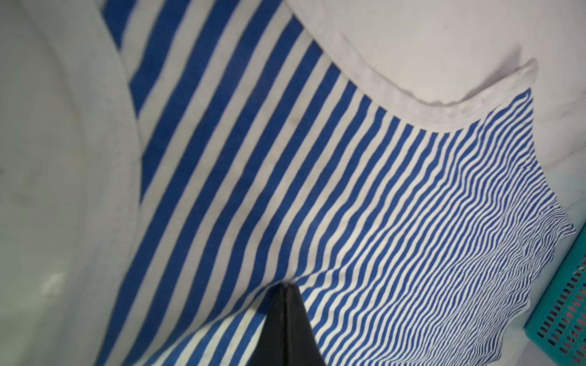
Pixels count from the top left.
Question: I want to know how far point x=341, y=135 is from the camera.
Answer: about 8.9 centimeters

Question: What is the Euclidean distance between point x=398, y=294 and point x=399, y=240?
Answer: about 4.5 centimeters

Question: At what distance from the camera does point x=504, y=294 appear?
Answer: about 24.6 centimeters

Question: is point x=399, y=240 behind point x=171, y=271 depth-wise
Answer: yes

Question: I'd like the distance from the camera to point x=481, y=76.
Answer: about 11.5 centimeters

